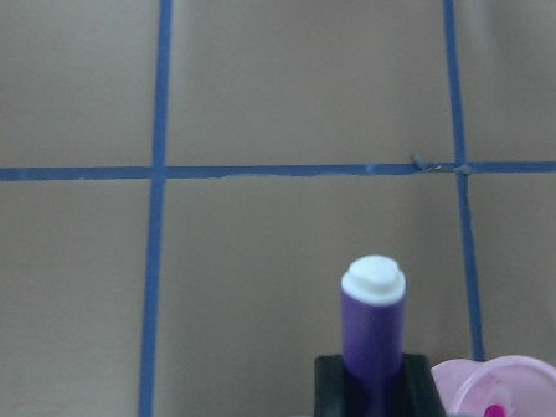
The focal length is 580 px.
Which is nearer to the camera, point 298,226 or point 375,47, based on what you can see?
point 298,226

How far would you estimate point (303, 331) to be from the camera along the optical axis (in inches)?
16.93

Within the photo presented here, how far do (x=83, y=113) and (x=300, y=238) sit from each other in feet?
0.62

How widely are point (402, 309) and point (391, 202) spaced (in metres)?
0.32

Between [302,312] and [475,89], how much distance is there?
23.4 cm

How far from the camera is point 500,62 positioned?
480 millimetres

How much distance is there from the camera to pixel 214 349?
0.42m

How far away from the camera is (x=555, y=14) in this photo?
492 mm

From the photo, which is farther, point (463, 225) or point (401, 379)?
point (463, 225)

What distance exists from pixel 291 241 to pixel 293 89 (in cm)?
12.2

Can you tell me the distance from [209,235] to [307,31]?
18.6cm

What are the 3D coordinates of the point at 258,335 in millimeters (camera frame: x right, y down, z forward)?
(-13, 92, 428)

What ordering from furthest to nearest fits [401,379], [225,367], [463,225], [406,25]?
[406,25] > [463,225] > [225,367] > [401,379]

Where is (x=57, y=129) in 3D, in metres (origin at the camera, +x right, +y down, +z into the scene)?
(-0.164, -0.059, 0.449)

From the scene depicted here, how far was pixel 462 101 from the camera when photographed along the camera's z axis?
0.47 meters

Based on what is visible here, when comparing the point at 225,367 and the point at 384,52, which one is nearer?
the point at 225,367

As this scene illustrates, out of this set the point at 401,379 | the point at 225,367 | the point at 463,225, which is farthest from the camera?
the point at 463,225

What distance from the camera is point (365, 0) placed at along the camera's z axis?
0.48 metres

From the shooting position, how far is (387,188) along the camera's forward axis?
1.487ft

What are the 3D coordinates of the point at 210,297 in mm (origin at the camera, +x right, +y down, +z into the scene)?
(-49, 64, 432)

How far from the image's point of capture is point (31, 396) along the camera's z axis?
1.358ft

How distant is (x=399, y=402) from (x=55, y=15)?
0.43 meters

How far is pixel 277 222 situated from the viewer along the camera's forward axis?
1.457ft
